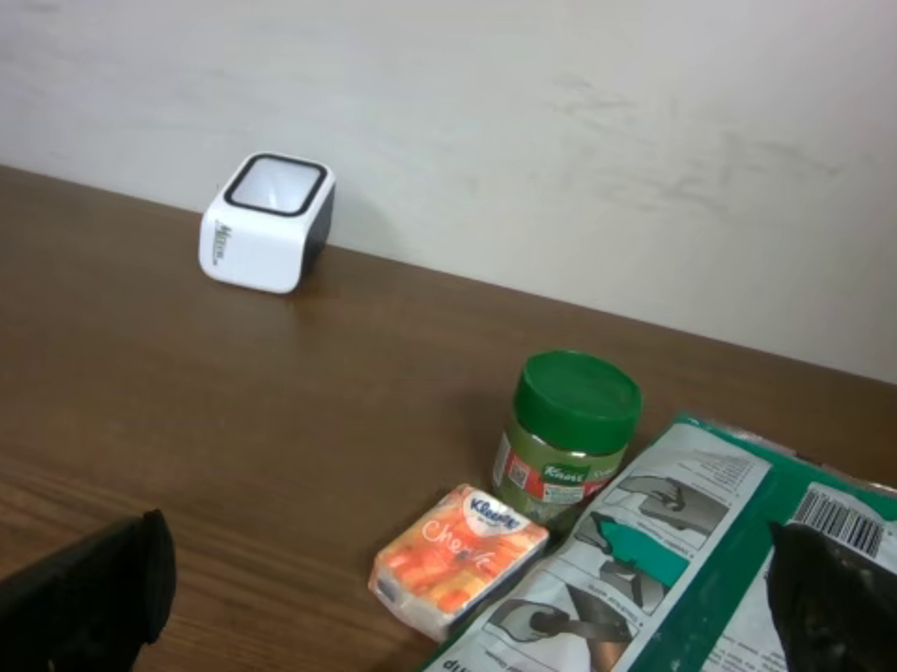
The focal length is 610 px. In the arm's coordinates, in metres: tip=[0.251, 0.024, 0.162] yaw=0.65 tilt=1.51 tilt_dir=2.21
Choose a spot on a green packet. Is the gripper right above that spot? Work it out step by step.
Green packet: at (643, 596)
Where the gripper would land: below the image
Offset right in the image ≈ 0.100 m
Offset up in the image ≈ 0.105 m
Image right, in the arm's axes = (cos(yaw), sin(yaw)) = (cos(0.65), sin(0.65)) = (0.796, 0.605)
Image up, in the arm's axes = (-sin(yaw), cos(yaw)) = (-0.605, 0.796)
Move = offset right * image right + offset up * image up = 0.100 * (0.796, 0.605) + 0.105 * (-0.605, 0.796) = (0.016, 0.144) m
Target = tip + move = (0.251, 0.024) + (0.016, 0.144) = (0.267, 0.168) m
Length of the move = sqrt(0.016^2 + 0.144^2) = 0.145 m
Lined up (within 0.02 m)? 0.145 >= 0.02, so no
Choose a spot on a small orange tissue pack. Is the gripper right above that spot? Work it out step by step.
Small orange tissue pack: at (473, 540)
Where the gripper would land: below the image
Offset right in the image ≈ 0.033 m
Offset up in the image ≈ 0.144 m
Image right, in the arm's axes = (cos(yaw), sin(yaw)) = (cos(0.65), sin(0.65)) = (0.796, 0.605)
Image up, in the arm's axes = (-sin(yaw), cos(yaw)) = (-0.605, 0.796)
Move = offset right * image right + offset up * image up = 0.033 * (0.796, 0.605) + 0.144 * (-0.605, 0.796) = (-0.061, 0.135) m
Target = tip + move = (0.251, 0.024) + (-0.061, 0.135) = (0.190, 0.159) m
Length of the move = sqrt((-0.061)^2 + 0.135^2) = 0.148 m
Lined up (within 0.02 m)? 0.148 >= 0.02, so no
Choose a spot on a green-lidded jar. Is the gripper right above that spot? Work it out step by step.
Green-lidded jar: at (578, 400)
Where the gripper would land: below the image
Offset right in the image ≈ 0.076 m
Offset up in the image ≈ 0.190 m
Image right, in the arm's axes = (cos(yaw), sin(yaw)) = (cos(0.65), sin(0.65)) = (0.796, 0.605)
Image up, in the arm's axes = (-sin(yaw), cos(yaw)) = (-0.605, 0.796)
Move = offset right * image right + offset up * image up = 0.076 * (0.796, 0.605) + 0.190 * (-0.605, 0.796) = (-0.054, 0.197) m
Target = tip + move = (0.251, 0.024) + (-0.054, 0.197) = (0.197, 0.221) m
Length of the move = sqrt((-0.054)^2 + 0.197^2) = 0.204 m
Lined up (within 0.02 m)? 0.204 >= 0.02, so no
